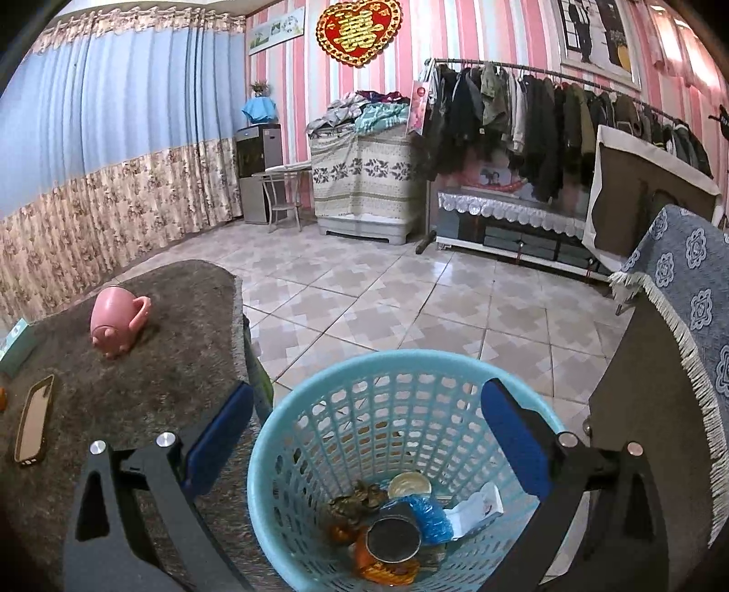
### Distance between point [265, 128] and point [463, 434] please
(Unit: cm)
roughly 281.7 centimeters

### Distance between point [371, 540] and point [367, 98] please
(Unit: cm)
roughly 230.0 centimeters

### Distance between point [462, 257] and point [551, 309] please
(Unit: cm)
roughly 72.2 centimeters

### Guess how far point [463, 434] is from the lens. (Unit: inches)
Looks like 11.1 inches.

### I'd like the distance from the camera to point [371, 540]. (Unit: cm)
I'd say 20.1 centimeters.

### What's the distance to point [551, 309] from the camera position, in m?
Depth: 1.200 meters.

